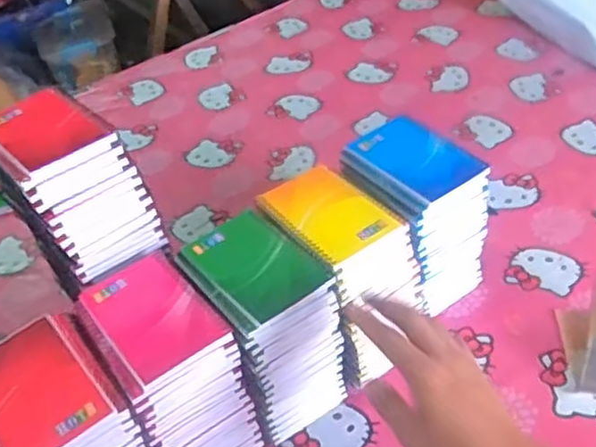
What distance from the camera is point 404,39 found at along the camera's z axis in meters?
1.30

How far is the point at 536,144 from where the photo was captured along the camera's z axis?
991 millimetres

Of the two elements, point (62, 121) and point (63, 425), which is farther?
point (62, 121)

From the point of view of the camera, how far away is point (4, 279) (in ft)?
3.14

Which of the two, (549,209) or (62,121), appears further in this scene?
(549,209)

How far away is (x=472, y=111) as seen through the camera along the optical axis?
3.589 feet

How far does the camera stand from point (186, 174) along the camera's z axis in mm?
1050

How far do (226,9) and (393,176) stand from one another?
2.17m

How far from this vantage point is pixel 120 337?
23.05 inches

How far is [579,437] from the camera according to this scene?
0.65 meters

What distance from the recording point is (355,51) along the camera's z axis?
4.207ft

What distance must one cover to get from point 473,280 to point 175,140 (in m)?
0.57

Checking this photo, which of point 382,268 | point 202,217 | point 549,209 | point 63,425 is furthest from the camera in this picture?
point 202,217

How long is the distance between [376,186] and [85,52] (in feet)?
6.49

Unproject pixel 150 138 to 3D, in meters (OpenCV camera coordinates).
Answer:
(-0.243, -0.140, 1.162)

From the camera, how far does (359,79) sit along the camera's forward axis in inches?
47.65

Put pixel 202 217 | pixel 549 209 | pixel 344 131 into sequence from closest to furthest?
pixel 549 209 → pixel 202 217 → pixel 344 131

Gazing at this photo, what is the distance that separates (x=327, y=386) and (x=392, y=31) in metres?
0.83

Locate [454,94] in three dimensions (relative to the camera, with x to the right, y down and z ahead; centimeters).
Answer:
(26.0, -21.5, 114.4)

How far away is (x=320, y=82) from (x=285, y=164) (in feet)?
0.77

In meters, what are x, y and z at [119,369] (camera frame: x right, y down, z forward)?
(-0.143, 0.117, 0.566)

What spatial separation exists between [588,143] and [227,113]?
0.58 m

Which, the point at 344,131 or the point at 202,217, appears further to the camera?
the point at 344,131
